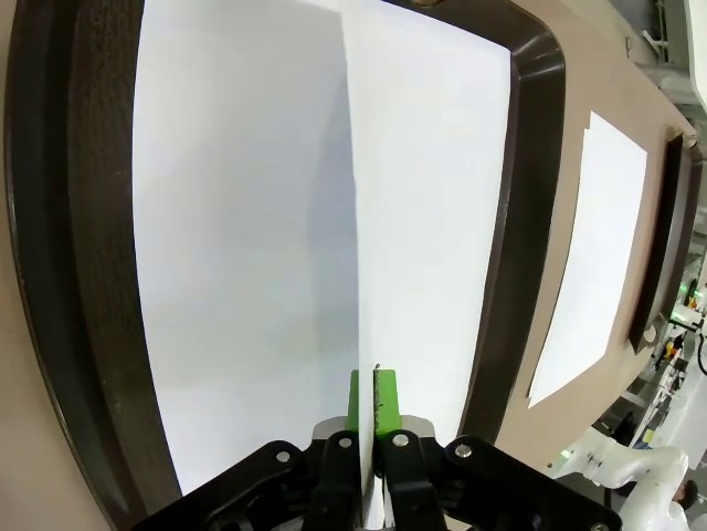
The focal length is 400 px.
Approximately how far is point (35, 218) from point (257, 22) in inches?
4.54

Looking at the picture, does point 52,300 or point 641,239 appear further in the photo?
point 641,239

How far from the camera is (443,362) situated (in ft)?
0.892

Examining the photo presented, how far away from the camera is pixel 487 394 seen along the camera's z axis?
0.309m

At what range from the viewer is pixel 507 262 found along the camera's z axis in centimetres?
27.2

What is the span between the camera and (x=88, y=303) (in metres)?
0.134

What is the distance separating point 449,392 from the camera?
11.36 inches

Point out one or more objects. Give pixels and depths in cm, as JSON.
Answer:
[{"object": "held sheet", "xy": [431, 210], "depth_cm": 22.0}, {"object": "tray", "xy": [243, 243], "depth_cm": 16.6}]

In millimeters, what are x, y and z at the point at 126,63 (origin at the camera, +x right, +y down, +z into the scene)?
(-85, -81, 113)

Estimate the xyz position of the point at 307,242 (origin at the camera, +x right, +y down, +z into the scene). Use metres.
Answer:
(-0.024, -0.019, 0.183)

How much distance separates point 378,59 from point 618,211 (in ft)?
1.230

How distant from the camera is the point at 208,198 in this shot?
150 millimetres

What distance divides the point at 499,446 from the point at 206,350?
14.00 inches

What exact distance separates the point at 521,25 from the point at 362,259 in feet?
0.590

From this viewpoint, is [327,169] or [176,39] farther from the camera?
[327,169]

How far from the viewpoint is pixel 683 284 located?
1.875 m

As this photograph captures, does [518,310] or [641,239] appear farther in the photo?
[641,239]

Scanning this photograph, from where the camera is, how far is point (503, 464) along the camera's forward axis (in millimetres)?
90
